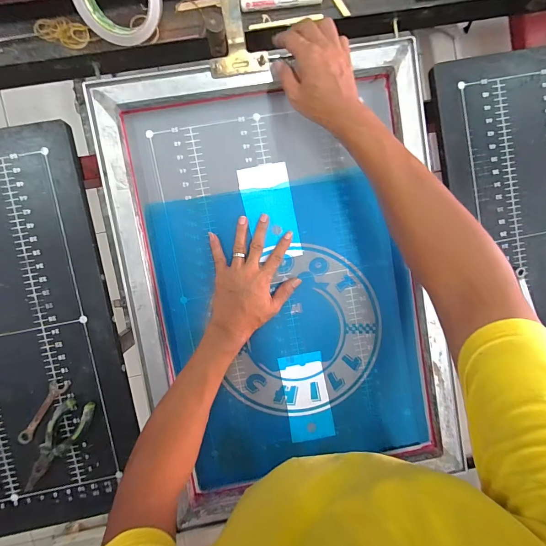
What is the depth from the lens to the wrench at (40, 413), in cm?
47.2
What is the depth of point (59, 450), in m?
0.46
